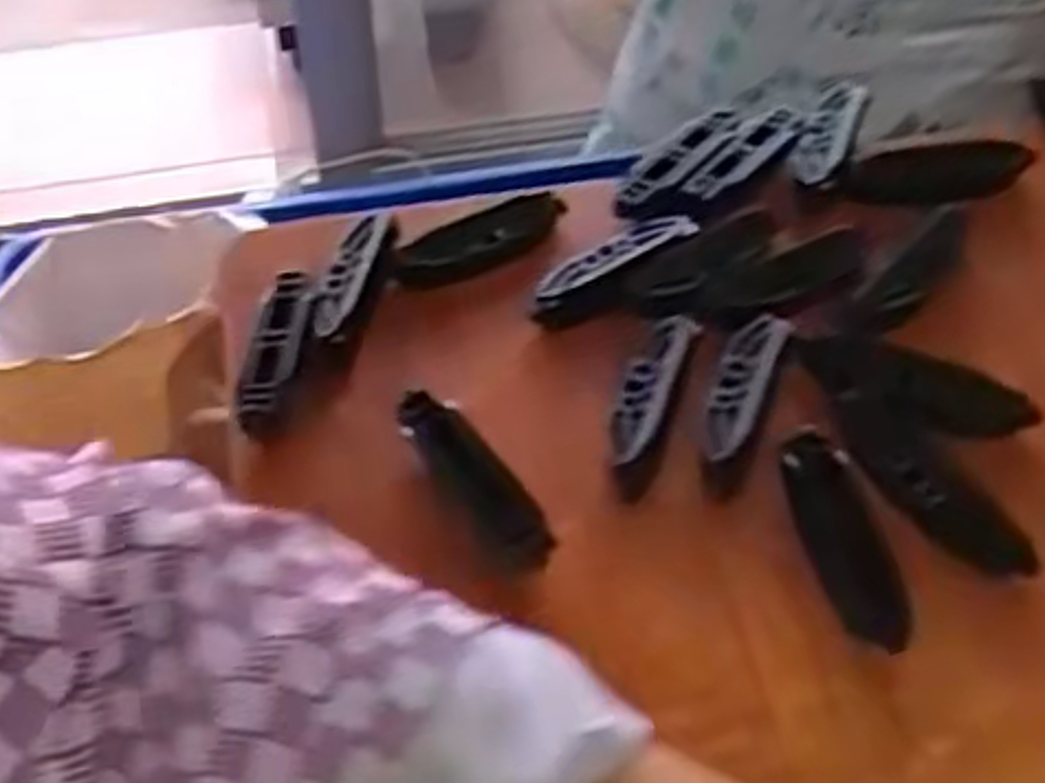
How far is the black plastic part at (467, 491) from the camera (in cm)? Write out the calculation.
Opposite edges: (403, 394), (544, 564)
Real span ≈ 7.6 cm
Apparent span = √((544 - 403)² + (564 - 394)²) = 221 px
Focal length ≈ 1320 px
Distance from the camera = focal length · real span / apparent span = 1320 · 7.6 / 221 = 45.4 cm
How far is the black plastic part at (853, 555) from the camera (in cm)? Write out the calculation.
Opposite edges: (792, 435), (898, 653)
Real span ≈ 7.9 cm
Apparent span = √((898 - 792)² + (653 - 435)²) = 242 px
Distance from the camera = focal length · real span / apparent span = 1320 · 7.9 / 242 = 43.1 cm
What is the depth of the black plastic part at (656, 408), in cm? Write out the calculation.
Opposite edges: (683, 314), (622, 502)
Real span ≈ 7.1 cm
Apparent span = √((683 - 622)² + (502 - 314)²) = 198 px
Distance from the camera = focal length · real span / apparent span = 1320 · 7.1 / 198 = 47.3 cm
